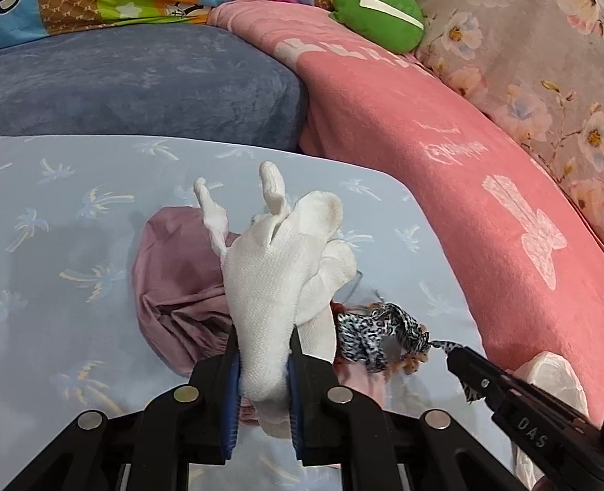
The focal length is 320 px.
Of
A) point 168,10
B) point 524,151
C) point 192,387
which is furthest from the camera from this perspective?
point 524,151

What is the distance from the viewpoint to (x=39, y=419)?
132 mm

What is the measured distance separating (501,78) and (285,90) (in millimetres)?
762

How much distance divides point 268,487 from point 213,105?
55.2cm

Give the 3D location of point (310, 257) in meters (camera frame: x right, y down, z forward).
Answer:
(0.003, 0.005, 0.124)

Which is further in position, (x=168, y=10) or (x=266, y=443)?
(x=168, y=10)

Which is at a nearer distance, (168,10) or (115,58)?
(115,58)

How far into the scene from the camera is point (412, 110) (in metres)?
0.56

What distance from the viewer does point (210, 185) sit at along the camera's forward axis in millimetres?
311

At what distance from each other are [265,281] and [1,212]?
0.960 feet

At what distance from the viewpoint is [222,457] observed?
2.48 inches

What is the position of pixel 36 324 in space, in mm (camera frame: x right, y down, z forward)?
(-193, 58, 168)

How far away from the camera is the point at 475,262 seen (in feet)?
1.44

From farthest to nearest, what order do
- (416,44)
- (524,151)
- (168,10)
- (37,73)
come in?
(416,44) → (524,151) → (168,10) → (37,73)

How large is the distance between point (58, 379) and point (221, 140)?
51.0 centimetres

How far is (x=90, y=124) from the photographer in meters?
0.36

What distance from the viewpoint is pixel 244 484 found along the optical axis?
0.16 meters

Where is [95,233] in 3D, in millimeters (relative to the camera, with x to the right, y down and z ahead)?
(-177, -11, 233)

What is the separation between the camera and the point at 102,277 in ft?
0.70

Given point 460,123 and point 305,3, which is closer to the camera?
point 460,123

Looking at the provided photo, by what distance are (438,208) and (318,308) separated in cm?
40.6

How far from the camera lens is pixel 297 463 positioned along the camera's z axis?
184 mm

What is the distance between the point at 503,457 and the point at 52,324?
437mm
